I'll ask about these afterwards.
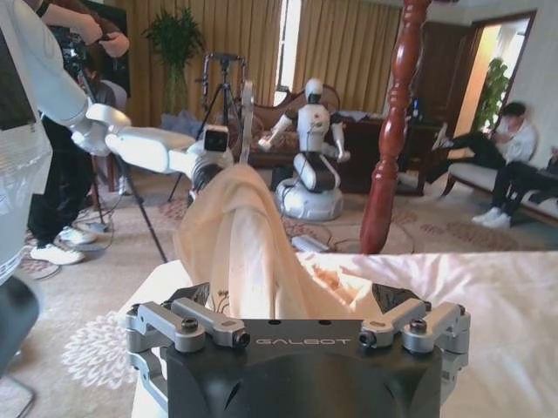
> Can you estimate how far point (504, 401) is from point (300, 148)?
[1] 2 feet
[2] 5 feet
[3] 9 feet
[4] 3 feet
[3]
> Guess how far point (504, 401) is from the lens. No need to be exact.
2 feet
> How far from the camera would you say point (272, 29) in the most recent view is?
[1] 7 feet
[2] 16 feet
[2]
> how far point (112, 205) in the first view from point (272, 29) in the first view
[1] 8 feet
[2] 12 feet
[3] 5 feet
[2]
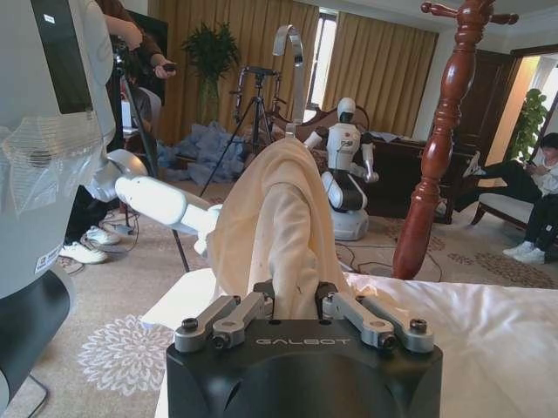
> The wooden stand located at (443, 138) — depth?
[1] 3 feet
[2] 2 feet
[1]
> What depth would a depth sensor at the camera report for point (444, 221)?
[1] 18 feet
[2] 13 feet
[2]
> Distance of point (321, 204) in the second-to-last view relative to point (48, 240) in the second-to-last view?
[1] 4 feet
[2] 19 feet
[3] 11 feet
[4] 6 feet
[4]
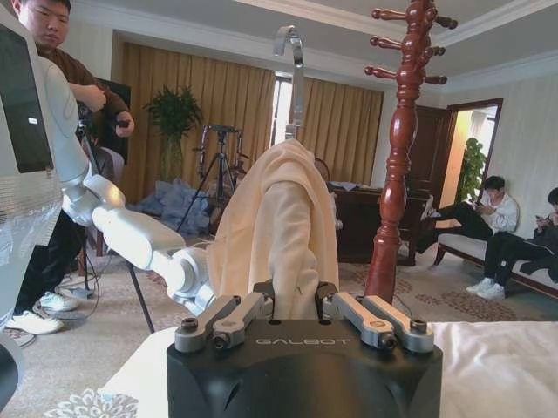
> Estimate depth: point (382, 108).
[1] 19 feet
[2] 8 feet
[1]
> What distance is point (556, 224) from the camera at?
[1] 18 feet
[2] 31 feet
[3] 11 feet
[3]
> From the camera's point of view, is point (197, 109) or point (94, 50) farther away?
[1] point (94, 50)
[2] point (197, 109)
[2]
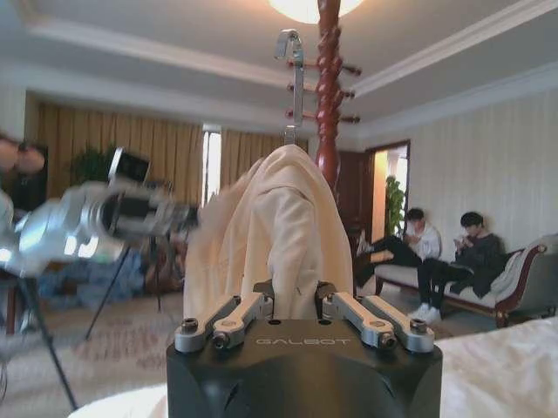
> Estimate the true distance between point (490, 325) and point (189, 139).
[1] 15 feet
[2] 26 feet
[1]
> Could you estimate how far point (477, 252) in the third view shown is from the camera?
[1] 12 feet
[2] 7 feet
[1]
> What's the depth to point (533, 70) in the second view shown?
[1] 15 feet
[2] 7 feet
[1]
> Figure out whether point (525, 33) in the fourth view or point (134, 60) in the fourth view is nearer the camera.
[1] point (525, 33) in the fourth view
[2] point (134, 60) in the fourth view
[1]
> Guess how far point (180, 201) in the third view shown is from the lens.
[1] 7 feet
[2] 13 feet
[2]
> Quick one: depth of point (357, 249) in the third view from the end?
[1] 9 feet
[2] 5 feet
[1]
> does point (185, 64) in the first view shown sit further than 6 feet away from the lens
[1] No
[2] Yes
[2]
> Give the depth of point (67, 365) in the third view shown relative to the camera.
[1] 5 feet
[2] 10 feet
[1]
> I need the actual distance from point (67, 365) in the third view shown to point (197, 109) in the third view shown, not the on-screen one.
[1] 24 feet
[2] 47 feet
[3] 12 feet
[3]
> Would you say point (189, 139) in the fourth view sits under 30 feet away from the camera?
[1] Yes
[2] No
[1]
